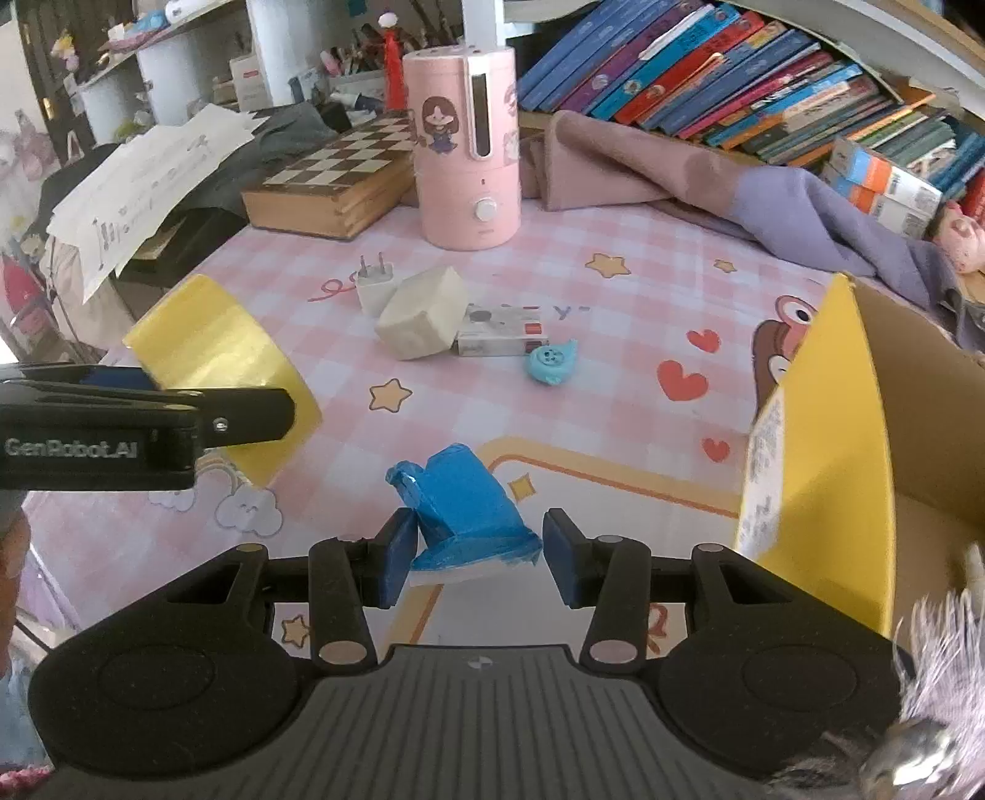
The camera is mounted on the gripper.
If someone assumed the light blue droplet toy was exactly as large as the pink humidifier, would they overestimate or underestimate the size of the light blue droplet toy?
overestimate

Poking the mauve cloth at (769, 204) so it moves toward the image's vertical centre line: left or right side?
right

